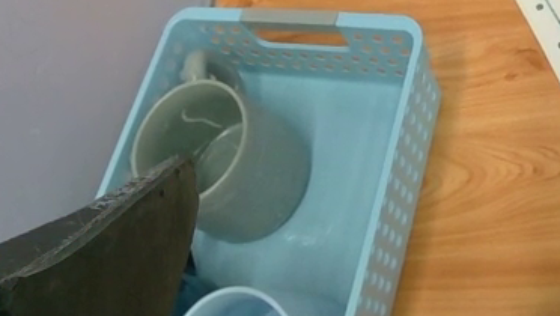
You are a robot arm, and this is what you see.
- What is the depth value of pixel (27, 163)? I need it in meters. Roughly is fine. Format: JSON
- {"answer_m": 0.50}
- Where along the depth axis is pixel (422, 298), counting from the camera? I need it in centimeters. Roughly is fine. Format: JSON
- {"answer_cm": 43}
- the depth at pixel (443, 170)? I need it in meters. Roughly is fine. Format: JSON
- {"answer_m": 0.45}
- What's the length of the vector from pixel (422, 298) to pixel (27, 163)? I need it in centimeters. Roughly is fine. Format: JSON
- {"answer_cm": 29}
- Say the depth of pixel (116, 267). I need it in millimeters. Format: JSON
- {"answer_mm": 111}
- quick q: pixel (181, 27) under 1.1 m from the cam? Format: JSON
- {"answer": true}
